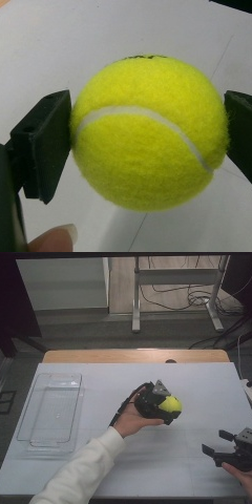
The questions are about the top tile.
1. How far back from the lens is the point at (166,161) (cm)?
Approximately 6.7 centimetres
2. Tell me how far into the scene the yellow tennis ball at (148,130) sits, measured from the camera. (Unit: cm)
Approximately 6.5 centimetres
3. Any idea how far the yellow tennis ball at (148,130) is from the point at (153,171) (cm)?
Approximately 1.3 centimetres
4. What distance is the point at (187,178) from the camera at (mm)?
Approximately 70 millimetres
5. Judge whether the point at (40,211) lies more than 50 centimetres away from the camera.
No
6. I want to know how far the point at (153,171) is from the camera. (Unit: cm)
Approximately 6.7 centimetres
